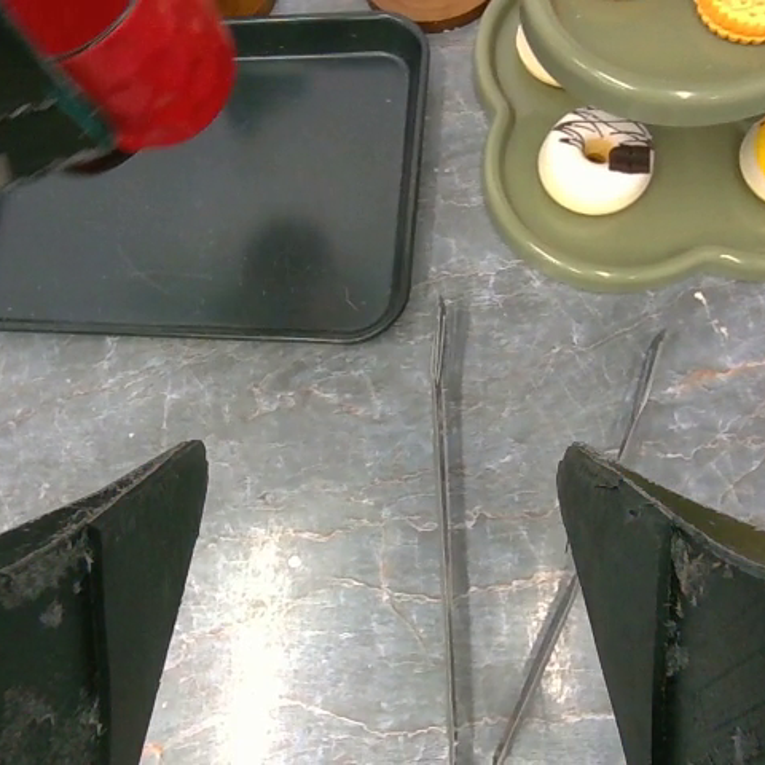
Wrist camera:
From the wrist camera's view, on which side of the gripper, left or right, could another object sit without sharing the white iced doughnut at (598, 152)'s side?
left

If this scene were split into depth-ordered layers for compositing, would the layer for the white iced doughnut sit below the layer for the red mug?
yes

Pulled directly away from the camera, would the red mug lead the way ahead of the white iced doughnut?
no

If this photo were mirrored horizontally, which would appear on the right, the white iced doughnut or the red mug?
the red mug

